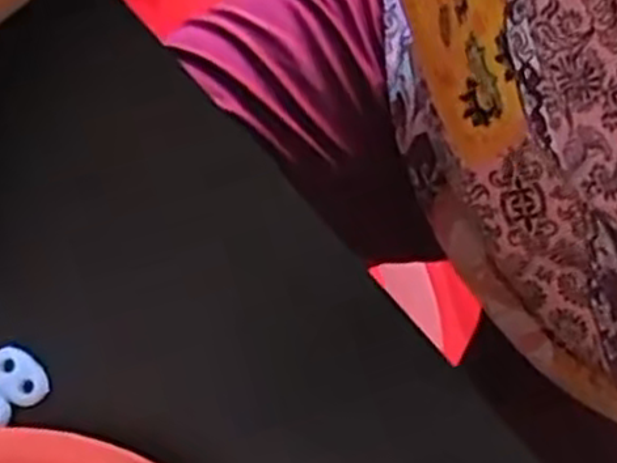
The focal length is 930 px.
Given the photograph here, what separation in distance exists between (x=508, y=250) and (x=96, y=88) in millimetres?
179

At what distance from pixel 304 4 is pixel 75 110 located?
0.196 metres

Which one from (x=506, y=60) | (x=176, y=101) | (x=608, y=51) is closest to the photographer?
(x=608, y=51)

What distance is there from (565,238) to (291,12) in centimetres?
23.2

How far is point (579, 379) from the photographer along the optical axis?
448 mm

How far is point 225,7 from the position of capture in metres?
0.530

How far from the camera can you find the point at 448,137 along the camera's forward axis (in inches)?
15.06

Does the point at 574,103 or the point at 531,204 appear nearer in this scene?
the point at 574,103

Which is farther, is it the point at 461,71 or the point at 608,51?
the point at 461,71

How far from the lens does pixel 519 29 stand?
0.932ft

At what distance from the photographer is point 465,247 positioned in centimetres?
45.7

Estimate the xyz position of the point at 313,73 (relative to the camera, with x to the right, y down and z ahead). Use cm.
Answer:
(0.3, -8.5, 50.3)

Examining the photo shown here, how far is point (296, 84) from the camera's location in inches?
19.77

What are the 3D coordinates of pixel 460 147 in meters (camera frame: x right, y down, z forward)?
(0.062, -0.034, 0.378)

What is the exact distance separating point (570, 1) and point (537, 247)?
0.420 feet

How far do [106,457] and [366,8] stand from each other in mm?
302

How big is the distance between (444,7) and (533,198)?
81 mm

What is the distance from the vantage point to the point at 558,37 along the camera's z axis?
27.7 cm

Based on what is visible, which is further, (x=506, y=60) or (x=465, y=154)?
(x=465, y=154)

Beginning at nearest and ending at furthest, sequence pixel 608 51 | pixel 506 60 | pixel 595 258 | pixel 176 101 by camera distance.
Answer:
pixel 608 51 < pixel 506 60 < pixel 595 258 < pixel 176 101

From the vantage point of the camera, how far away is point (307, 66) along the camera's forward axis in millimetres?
506

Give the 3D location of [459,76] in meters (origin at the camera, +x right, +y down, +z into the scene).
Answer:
(0.060, -0.061, 0.368)

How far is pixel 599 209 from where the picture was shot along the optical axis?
311mm
